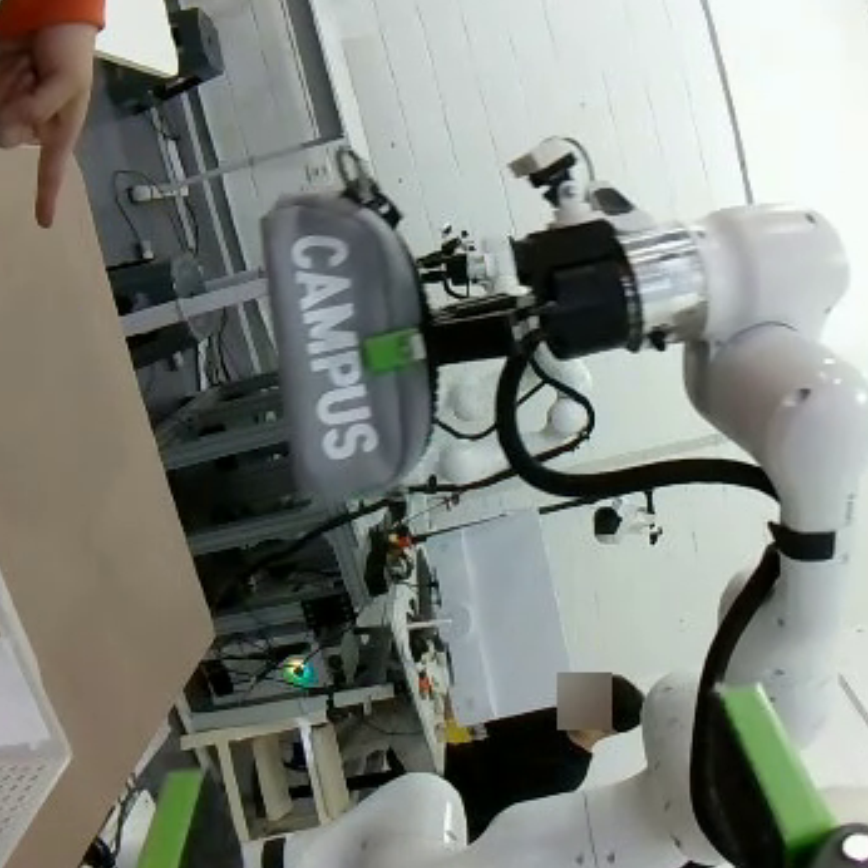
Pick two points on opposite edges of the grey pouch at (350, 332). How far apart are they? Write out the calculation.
Physical span ≈ 19.8 cm
Edges: (333, 196), (371, 492)
Span in pixels = sqrt((371 - 333)^2 + (492 - 196)^2) = 298 px
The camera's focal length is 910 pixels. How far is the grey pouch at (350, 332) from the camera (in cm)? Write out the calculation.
Depth = focal length * physical span / span in pixels = 910 * 19.8 / 298 = 60.5 cm
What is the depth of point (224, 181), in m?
3.673
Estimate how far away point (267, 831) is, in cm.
301.8
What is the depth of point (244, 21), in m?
3.402
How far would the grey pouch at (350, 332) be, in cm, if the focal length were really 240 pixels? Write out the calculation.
Depth = focal length * physical span / span in pixels = 240 * 19.8 / 298 = 15.9 cm
